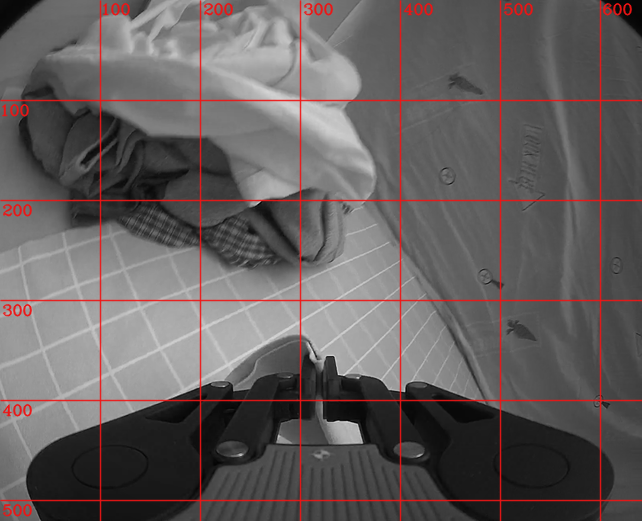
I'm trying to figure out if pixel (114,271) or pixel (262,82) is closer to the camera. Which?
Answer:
Pixel (262,82)
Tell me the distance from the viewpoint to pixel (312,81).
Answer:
About 7.0 inches
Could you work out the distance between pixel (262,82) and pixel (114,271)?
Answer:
About 7.5 inches
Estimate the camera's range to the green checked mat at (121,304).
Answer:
About 8.0 inches
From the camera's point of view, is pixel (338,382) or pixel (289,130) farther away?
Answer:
Pixel (289,130)
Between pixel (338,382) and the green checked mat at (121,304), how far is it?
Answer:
About 7.7 inches
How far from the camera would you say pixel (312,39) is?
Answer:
About 7.1 inches
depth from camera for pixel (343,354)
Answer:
About 13.1 inches
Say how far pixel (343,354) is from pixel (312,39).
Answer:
About 12.5 inches
